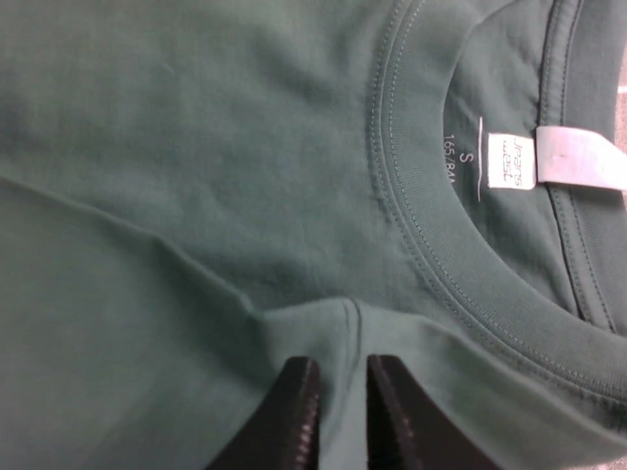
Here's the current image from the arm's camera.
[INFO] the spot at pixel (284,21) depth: 21.7 centimetres
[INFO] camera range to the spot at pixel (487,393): 20.5 centimetres
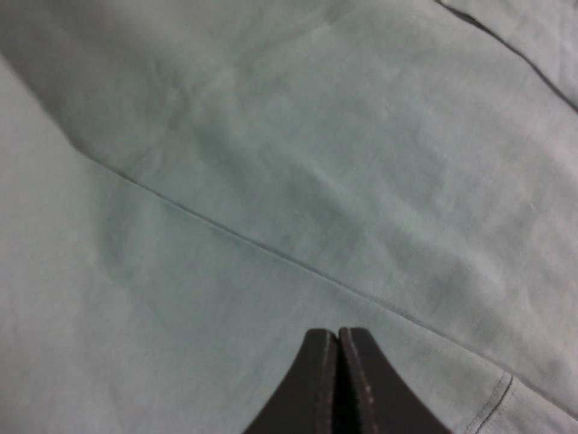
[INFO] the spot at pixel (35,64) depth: 31.3 centimetres
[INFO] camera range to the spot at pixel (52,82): 30.7 centimetres
